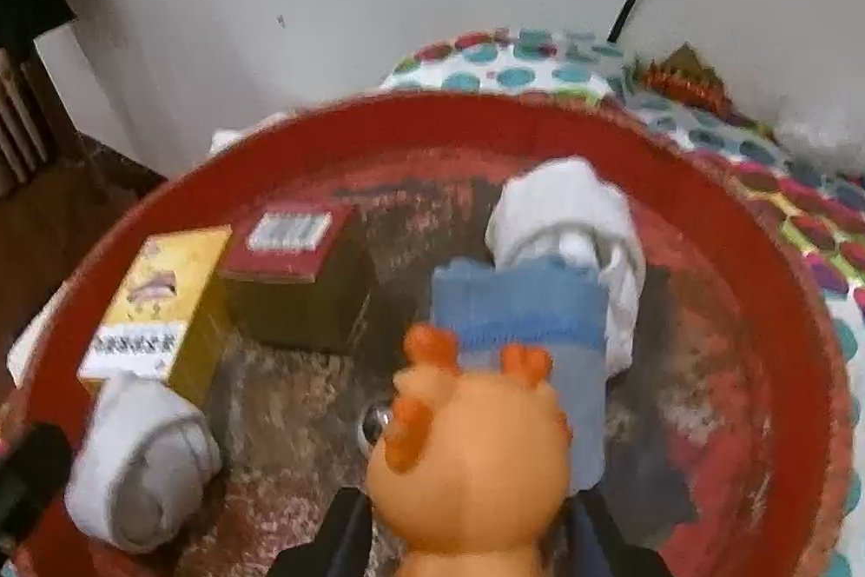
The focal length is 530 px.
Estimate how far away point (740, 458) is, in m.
0.17
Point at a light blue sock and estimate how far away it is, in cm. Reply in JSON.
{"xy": [551, 304], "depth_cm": 14.3}
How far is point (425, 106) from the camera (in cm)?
27.8
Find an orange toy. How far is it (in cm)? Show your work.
Pixel: (468, 465)
Endpoints: (373, 504), (560, 505)
Size in pixels = sqrt((560 - 373)^2 + (505 - 504)^2) = 187 px
Actual size ≈ 4.0 cm
Distance from the camera = focal length * actual size / size in pixels = 530 * 4.0 / 187 = 11.3 cm
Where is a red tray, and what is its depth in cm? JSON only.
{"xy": [729, 434], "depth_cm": 17.8}
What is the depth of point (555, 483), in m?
0.11
